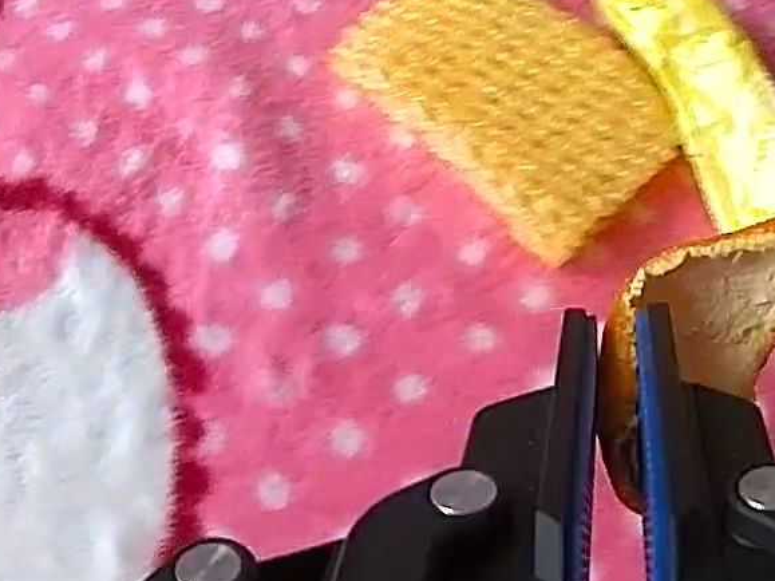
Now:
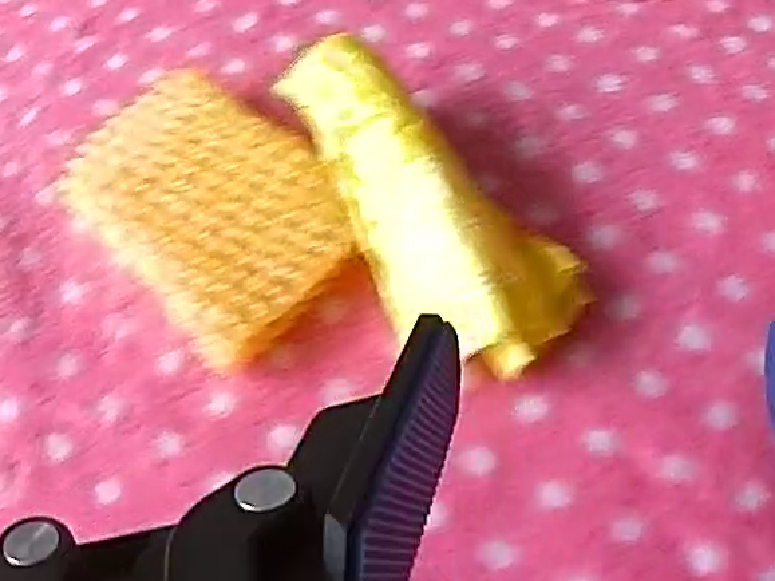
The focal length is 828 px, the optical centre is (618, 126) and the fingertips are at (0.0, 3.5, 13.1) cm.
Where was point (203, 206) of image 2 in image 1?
[516, 94]
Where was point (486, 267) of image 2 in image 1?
out of view
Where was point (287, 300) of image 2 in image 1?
[617, 197]
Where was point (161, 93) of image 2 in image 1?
out of view
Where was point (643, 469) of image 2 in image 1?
out of view
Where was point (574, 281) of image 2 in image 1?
out of view
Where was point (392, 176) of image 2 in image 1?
[728, 87]
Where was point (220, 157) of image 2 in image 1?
[529, 46]
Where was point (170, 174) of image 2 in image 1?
[473, 56]
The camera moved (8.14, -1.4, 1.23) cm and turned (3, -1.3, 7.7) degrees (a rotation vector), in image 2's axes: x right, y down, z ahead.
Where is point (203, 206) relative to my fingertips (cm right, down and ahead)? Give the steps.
Match in image 1: (516, 94)
Lens distortion: too large to triangulate
Depth ~ 18.2 cm
Right of the camera ~ -10.1 cm
Down from the camera ~ 1.9 cm
From the fingertips = (right, down, depth) - fingertips = (-10.1, 1.9, 18.2) - (0.0, 3.5, 13.1) = (-10.1, -1.6, 5.1) cm
Is that point where the fingertips would close? no
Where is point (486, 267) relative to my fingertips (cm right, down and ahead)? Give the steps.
Match in image 1: out of view, so can't triangulate
Depth ~ 17.2 cm
Right of the camera = (x - centre x) * depth / focal length = (486 - 618) * 17.2 / 828 = -2.7 cm
Down from the camera = (y - centre y) * depth / focal length = (267 - 126) * 17.2 / 828 = 2.9 cm
From the fingertips = (right, down, depth) - fingertips = (-2.7, 2.9, 17.2) - (0.0, 3.5, 13.1) = (-2.7, -0.6, 4.1) cm
Is that point where the fingertips would close? no
